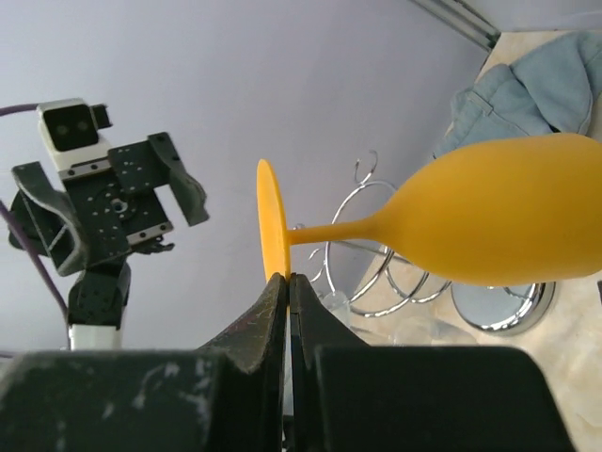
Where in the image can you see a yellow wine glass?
(508,221)

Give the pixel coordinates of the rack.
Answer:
[385,267]

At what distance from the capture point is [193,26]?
59.2cm

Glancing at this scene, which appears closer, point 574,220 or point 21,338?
point 574,220

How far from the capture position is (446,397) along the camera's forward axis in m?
0.032

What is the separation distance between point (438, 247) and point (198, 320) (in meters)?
0.771

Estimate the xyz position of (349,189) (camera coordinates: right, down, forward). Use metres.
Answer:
(0.102, -0.083, 0.777)

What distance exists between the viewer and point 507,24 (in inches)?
24.47

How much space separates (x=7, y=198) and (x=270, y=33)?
1.776ft

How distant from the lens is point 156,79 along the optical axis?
61.5cm

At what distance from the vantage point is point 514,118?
500 mm

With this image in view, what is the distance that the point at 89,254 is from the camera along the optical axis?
0.313 m

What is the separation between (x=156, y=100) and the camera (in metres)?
0.629

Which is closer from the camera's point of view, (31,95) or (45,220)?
(45,220)

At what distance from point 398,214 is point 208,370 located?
15.5 cm

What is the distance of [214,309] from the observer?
2.767 ft

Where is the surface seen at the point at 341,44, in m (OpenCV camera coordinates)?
(0.073, -0.326, 0.649)

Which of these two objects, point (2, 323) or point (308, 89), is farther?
point (2, 323)

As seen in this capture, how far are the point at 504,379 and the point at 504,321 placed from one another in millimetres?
501
